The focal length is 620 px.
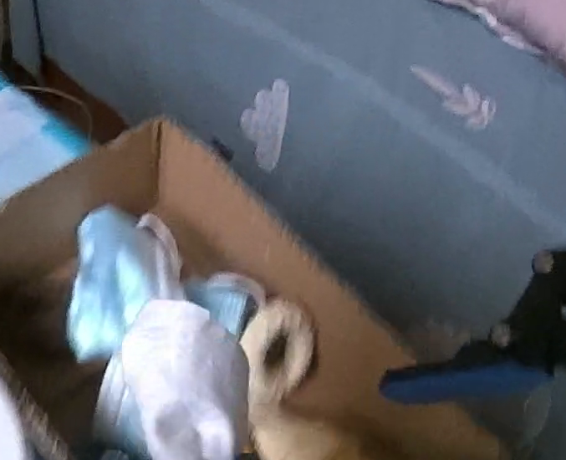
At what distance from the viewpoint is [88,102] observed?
1.025 meters

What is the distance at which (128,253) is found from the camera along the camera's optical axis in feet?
0.863

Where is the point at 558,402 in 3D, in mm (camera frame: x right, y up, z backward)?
(322, -184, -647)

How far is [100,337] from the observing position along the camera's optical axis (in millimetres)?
241

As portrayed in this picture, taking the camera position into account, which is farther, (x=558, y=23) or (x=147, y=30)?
(x=147, y=30)

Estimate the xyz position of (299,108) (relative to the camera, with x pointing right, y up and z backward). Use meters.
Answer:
(0.022, 0.143, -0.725)

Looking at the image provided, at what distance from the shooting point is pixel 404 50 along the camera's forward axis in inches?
28.24

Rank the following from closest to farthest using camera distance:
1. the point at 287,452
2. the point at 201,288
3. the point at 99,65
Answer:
the point at 287,452, the point at 201,288, the point at 99,65

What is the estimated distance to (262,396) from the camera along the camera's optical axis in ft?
0.919

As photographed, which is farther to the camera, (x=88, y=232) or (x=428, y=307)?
(x=428, y=307)

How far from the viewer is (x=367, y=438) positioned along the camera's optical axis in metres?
0.286

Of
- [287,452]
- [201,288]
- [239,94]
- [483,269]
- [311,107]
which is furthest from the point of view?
[239,94]

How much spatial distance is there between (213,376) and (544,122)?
2.128 ft

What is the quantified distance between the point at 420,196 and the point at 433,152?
57 millimetres

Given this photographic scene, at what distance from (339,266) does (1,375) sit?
24.49 inches

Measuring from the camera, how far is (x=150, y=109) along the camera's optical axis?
910mm

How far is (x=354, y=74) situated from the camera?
0.670 metres

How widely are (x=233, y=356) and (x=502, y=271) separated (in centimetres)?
55.0

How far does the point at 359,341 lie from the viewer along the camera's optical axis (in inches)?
10.37

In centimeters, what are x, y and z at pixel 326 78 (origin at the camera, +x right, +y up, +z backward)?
(5.1, 16.9, -68.0)

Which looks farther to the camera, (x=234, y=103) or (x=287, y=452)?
(x=234, y=103)

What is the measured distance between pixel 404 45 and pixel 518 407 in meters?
0.448

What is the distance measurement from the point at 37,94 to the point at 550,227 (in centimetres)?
92.3
